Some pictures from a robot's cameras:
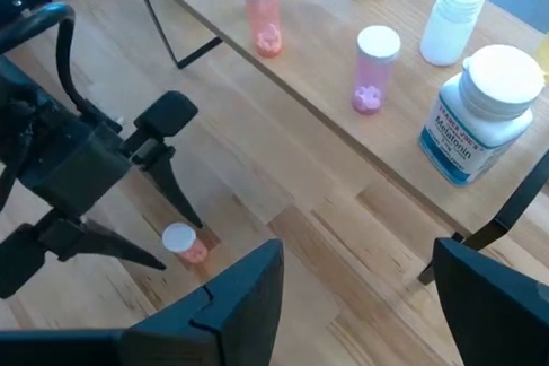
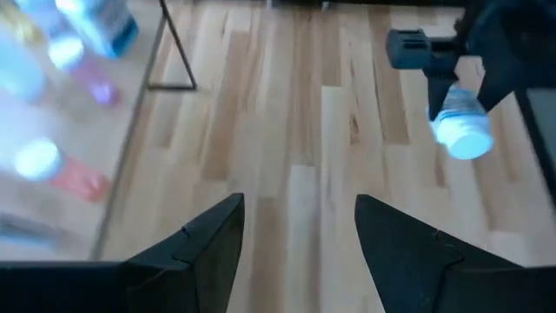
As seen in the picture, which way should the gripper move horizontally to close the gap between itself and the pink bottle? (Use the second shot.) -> Left
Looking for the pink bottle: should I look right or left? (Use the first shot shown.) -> Right
